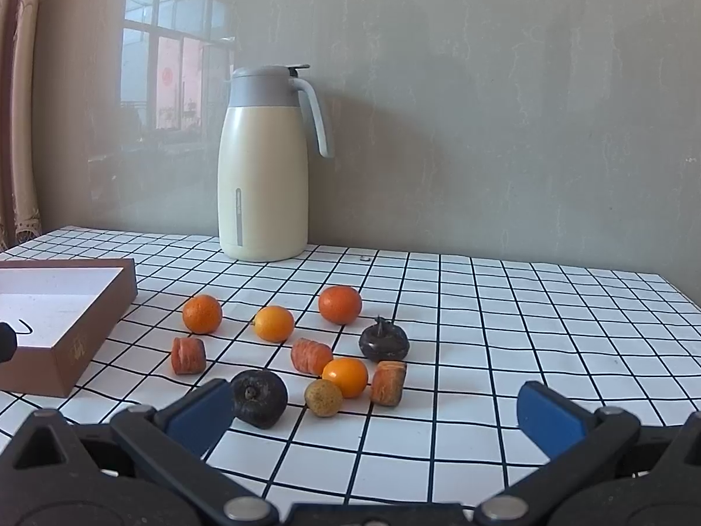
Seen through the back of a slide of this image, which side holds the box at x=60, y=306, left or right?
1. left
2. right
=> 2.
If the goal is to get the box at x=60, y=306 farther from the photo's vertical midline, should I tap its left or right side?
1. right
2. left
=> 1.
